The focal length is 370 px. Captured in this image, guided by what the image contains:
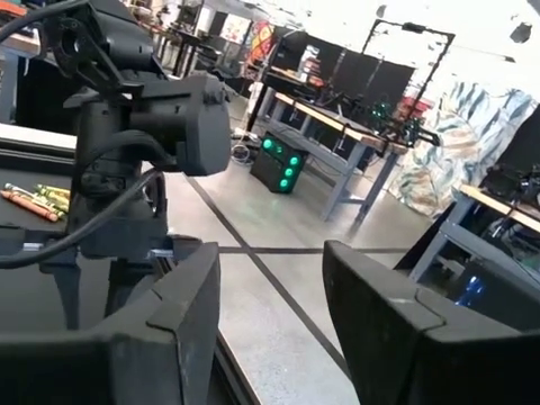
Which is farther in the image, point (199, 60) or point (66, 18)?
point (199, 60)

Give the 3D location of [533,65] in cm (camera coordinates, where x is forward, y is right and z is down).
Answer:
(393.1, 264.1, -137.9)

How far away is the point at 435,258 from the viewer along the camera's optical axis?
2.856 meters

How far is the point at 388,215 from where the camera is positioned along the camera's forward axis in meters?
4.286

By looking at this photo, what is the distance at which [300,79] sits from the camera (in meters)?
3.818

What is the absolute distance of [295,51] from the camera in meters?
3.860

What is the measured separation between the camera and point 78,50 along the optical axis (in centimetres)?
26.5

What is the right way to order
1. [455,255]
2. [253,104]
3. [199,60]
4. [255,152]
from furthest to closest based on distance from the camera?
[199,60] → [253,104] → [255,152] → [455,255]

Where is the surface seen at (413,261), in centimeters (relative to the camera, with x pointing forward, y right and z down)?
(303.8, 113.1, 46.9)

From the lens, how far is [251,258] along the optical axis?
2289 millimetres

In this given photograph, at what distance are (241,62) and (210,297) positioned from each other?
200.85 inches

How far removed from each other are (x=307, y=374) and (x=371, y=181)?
284.9 centimetres

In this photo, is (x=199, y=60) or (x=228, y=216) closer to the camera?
(x=228, y=216)

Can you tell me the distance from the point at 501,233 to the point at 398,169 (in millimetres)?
2143

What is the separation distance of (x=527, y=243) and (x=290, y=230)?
5.335 feet

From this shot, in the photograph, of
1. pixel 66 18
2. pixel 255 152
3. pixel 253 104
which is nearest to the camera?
pixel 66 18

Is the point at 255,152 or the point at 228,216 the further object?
the point at 255,152

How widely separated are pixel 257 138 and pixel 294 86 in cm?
74.3

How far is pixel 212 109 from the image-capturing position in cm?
28.0

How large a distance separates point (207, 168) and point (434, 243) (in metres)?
2.843

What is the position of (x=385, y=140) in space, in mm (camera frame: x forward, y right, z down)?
(3250, 980, -539)

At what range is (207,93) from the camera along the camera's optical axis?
27.4 cm

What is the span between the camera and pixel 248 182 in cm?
345.8
